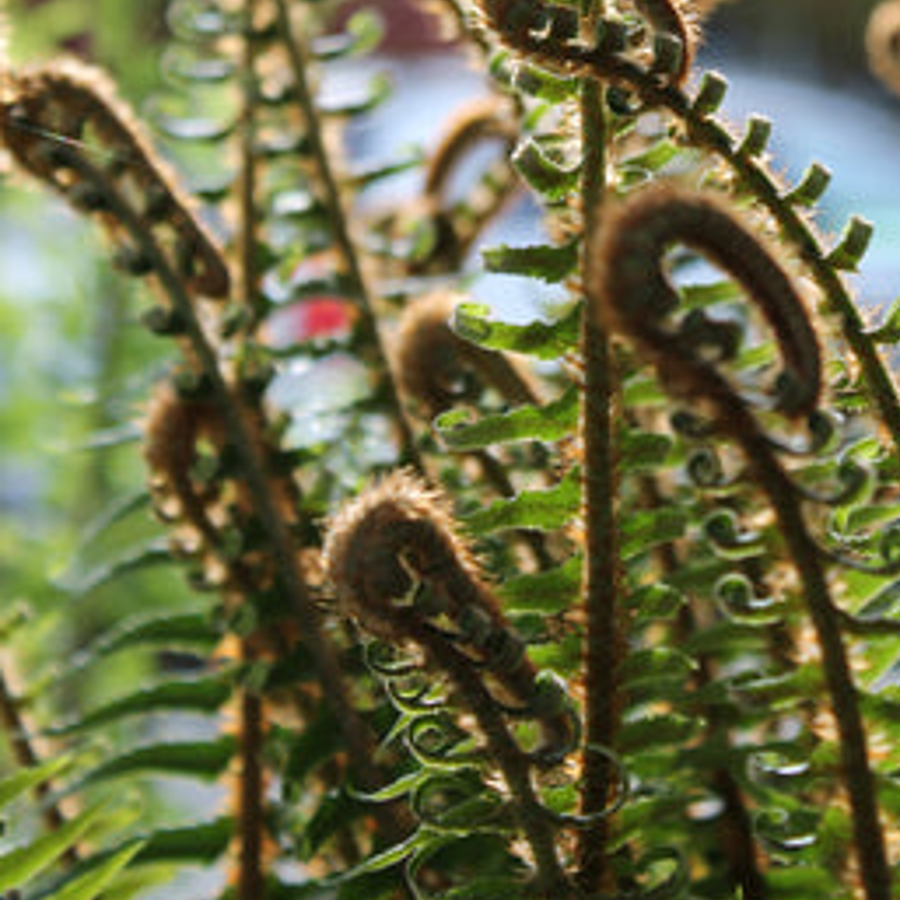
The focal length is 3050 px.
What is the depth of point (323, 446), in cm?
69.0
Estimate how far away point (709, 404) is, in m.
0.52
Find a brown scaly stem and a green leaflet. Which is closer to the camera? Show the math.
Brown scaly stem: at (593, 358), depth ≈ 56.9 cm
Green leaflet: at (159, 702), depth ≈ 69.8 cm
Compare the depths: 56.9 < 69.8
Closer to the camera: brown scaly stem
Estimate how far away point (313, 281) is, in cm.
73.6
